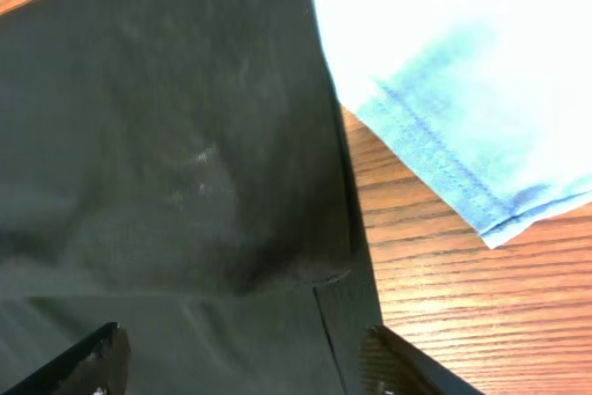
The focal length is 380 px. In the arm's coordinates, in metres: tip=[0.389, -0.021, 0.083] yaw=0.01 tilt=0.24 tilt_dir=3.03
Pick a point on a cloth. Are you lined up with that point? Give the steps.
Cloth: pixel (474, 79)
Spot straight below the gripper: (291, 207)
Error right in the picture ≈ 0.065 m
Error up in the picture ≈ 0.059 m
Picture right, in the arm's axes = (cos(yaw), sin(yaw)) = (cos(0.01), sin(0.01)) = (1.000, 0.010)
Picture up, in the arm's axes = (-sin(yaw), cos(yaw)) = (-0.010, 1.000)
Move = error right × picture right + error up × picture up = 0.065 × (1.000, 0.010) + 0.059 × (-0.010, 1.000) = (0.064, 0.060) m
Target = tip + move = (0.389, -0.021) + (0.064, 0.060) = (0.453, 0.039) m
Distance to move = √(0.064² + 0.060²) = 0.088 m
Lined up (within 0.02 m)? 0.088 ≥ 0.02, so no
